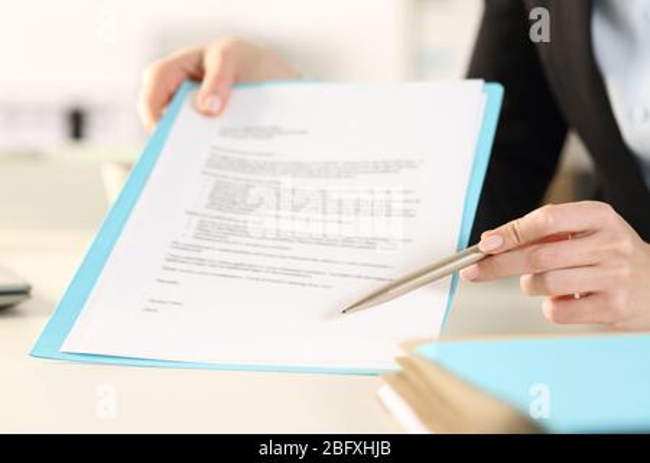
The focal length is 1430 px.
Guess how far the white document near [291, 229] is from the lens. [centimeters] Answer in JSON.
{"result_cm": 90.6}
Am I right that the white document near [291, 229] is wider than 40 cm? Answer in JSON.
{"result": false}
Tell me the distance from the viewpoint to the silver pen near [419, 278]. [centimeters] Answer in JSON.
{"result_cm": 82.8}
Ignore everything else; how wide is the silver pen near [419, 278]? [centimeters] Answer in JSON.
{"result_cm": 0.9}
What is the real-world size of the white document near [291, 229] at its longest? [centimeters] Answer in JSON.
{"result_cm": 29.4}
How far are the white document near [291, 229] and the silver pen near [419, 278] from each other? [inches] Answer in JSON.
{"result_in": 4.4}
